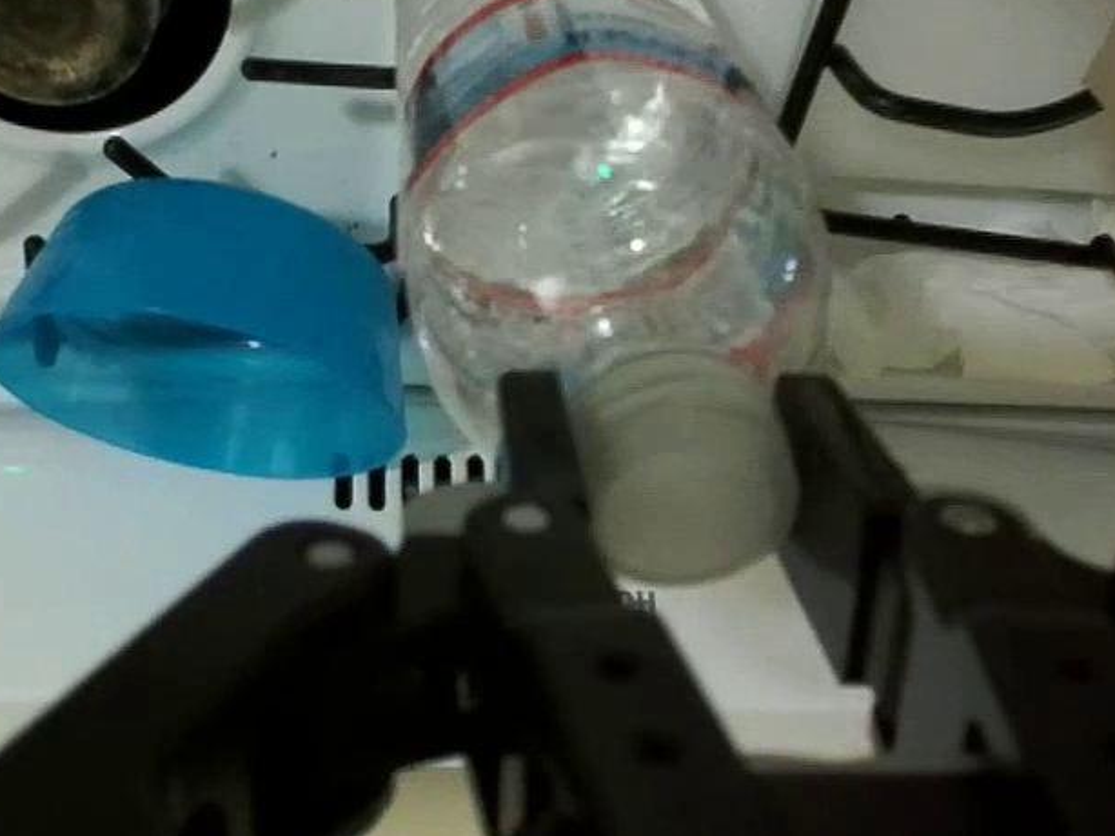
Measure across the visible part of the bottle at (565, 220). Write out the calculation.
Physical span ≈ 6.0 cm
Edges: (401, 224), (815, 215)
Span in pixels = √((815 − 401)² + (224 − 215)²) = 414 px
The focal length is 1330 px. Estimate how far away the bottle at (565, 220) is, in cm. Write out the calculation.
Distance from the camera = focal length × physical span / span in pixels = 1330 × 6.0 / 414 = 19.3 cm
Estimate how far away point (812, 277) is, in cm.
18.7
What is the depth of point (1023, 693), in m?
0.094
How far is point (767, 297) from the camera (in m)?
0.179
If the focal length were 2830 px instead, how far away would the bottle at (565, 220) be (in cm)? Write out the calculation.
Distance from the camera = focal length × physical span / span in pixels = 2830 × 6.0 / 414 = 41.0 cm
